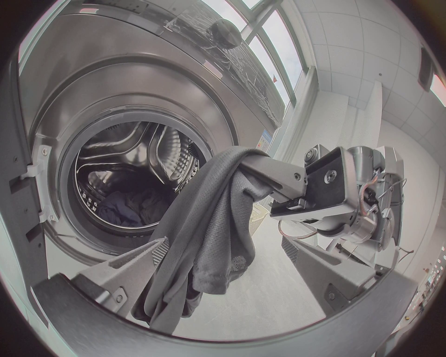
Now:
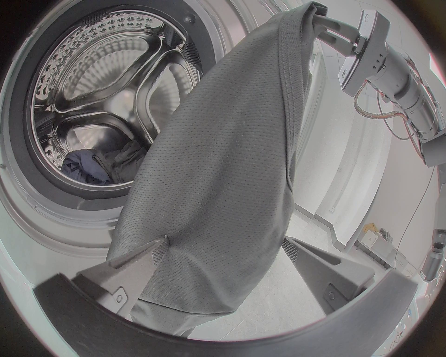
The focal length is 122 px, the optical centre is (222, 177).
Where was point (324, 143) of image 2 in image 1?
hidden
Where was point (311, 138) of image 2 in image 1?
[299, 150]
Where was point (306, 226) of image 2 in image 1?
[291, 231]
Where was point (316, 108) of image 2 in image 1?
[305, 122]
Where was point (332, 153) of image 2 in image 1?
hidden
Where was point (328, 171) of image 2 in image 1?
hidden
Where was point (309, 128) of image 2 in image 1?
[297, 141]
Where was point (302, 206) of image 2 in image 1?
hidden
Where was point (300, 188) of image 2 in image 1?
hidden
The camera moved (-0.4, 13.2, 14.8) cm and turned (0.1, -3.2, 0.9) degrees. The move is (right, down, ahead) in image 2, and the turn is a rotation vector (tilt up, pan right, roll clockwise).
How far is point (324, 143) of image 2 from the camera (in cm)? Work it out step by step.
Same point in image 1: hidden, so can't triangulate
Depth ≈ 148.9 cm
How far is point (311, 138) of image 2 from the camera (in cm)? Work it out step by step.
Same point in image 1: (299, 150)
Lens distortion: too large to triangulate
Depth ≈ 161.2 cm
